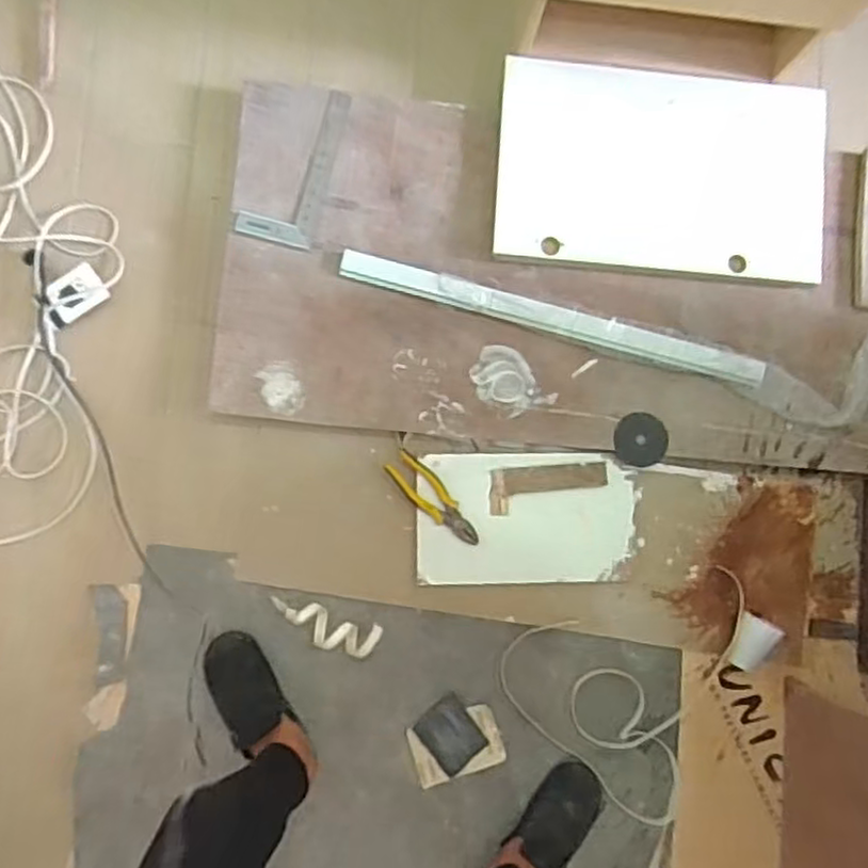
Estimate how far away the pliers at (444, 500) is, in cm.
133.4
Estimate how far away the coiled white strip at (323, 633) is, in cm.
131.8
